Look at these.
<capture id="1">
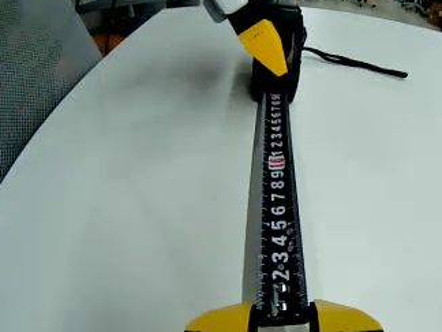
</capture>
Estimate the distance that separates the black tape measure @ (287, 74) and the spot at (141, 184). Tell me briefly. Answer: It's about 0.150 m.
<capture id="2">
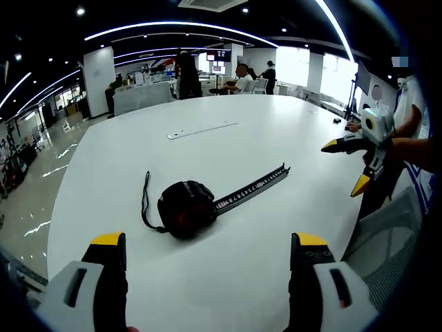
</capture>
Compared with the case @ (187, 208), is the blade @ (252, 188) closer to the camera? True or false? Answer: false
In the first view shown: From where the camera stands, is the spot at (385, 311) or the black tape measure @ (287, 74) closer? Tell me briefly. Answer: The spot at (385, 311) is closer.
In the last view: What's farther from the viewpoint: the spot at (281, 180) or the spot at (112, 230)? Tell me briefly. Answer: I'd go with the spot at (281, 180).
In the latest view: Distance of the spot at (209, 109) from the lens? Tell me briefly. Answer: Approximately 0.785 m.
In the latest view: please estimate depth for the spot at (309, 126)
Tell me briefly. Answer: The depth is 0.702 m.
